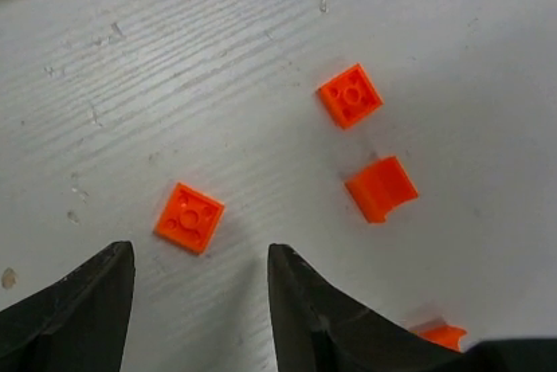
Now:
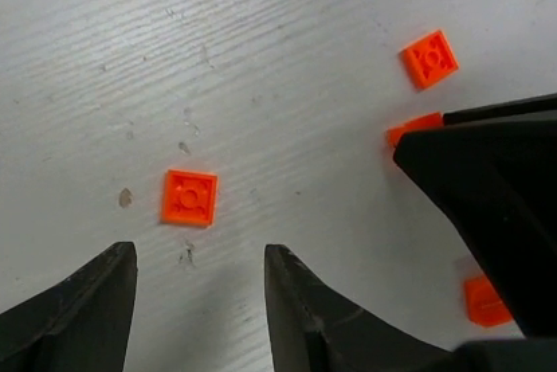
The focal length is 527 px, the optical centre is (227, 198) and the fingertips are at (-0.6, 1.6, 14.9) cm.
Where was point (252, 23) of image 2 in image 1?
[144, 73]
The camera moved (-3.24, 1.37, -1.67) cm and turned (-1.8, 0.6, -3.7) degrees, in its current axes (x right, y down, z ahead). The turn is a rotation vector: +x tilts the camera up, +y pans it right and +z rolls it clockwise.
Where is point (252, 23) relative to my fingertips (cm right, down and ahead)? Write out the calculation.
Same point in image 1: (144, 73)
Lens distortion: small
With the camera's turn undone = (144, 73) rotated by (1.8, -0.6, 3.7) degrees = (147, 50)
Disparity in x = 147 - 252 = -105 px
Pixels from centre = 147 - 227 = -80 px
Depth = (focal length * move right - pixels from centre * move ahead) / disparity = (527 * (-3.24) - (-80) * (-1.67)) / (-105) = (-1707.48 - 133.6) / (-105) = -1841.08 / (-105) = 17.5 cm
Right of the camera = (x - centre x) * depth / focal length = (252 - 227) * 17.5 / 527 = 0.8 cm
Down from the camera = (y - centre y) * depth / focal length = (23 - 198) * 17.5 / 527 = -5.8 cm
Offset = (right, down, depth) - fingertips = (0.8, -5.8, 17.5) - (-0.6, 1.6, 14.9) = (1.4, -7.4, 2.6) cm
Between the fingers? no
